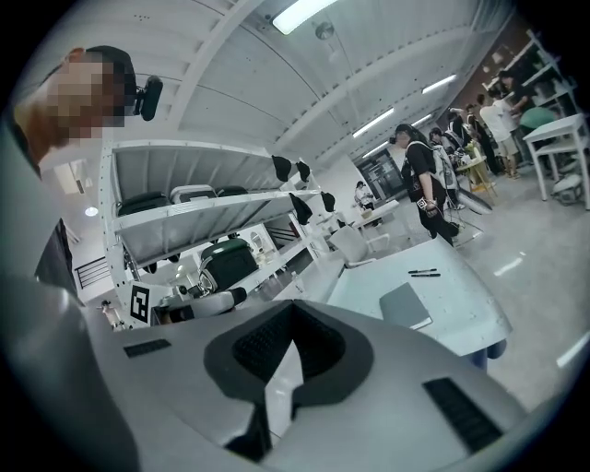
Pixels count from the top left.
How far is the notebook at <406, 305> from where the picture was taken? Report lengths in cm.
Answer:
39.8 cm
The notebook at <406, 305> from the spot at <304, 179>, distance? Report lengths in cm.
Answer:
145.6 cm
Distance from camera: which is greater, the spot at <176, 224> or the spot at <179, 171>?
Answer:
the spot at <179, 171>
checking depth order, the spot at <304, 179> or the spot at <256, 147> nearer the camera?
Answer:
the spot at <304, 179>
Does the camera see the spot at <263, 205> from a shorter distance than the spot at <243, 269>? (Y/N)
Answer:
N
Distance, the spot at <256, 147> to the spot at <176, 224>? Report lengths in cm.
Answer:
206.5 cm
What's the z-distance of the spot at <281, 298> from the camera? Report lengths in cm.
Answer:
122.8 cm
